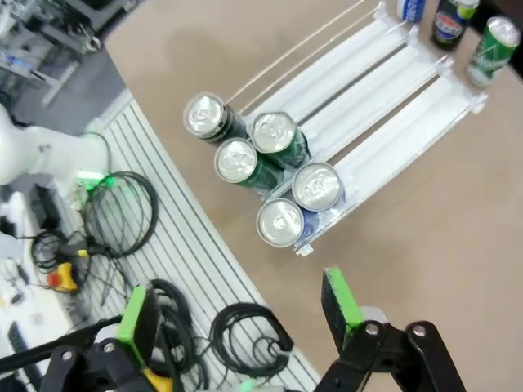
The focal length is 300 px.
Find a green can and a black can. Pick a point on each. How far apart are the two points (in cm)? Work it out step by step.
Green can: pixel (276, 136), depth ≈ 31.6 cm
Black can: pixel (211, 120), depth ≈ 33.6 cm
Difference in the image plane ≈ 7.9 cm
Depth difference = 33.6 - 31.6 = 2.0 cm
Straight-line distance = √(difference in the image plane² + depth difference²) = √(7.9² + 2.0²) = 8.1 cm
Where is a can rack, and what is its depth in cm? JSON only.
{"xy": [382, 64], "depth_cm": 41.6}
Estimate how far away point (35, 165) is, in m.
0.521
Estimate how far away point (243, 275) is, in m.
0.615
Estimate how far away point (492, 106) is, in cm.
36.4
